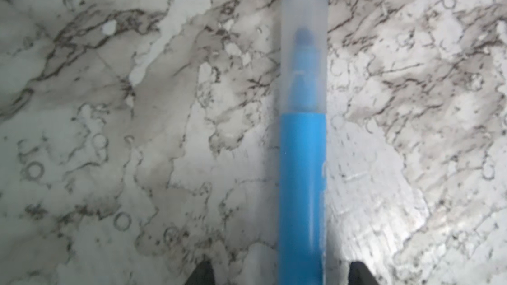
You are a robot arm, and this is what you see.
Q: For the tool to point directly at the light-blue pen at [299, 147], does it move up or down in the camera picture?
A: up
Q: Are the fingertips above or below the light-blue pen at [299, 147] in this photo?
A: below
